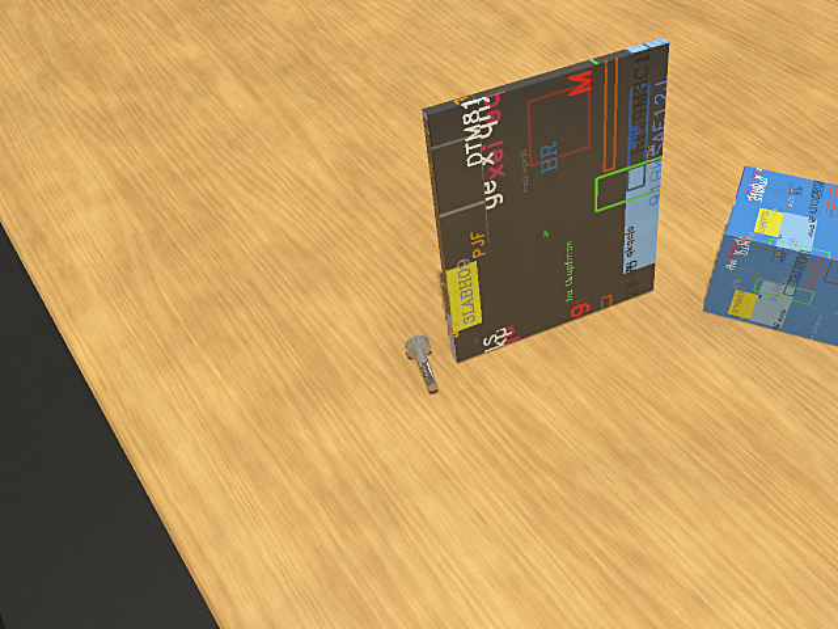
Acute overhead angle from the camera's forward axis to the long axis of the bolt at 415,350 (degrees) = 13
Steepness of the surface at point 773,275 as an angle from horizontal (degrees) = 90
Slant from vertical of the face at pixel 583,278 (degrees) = 10
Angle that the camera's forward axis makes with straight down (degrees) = 42
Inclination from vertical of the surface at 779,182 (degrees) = 90
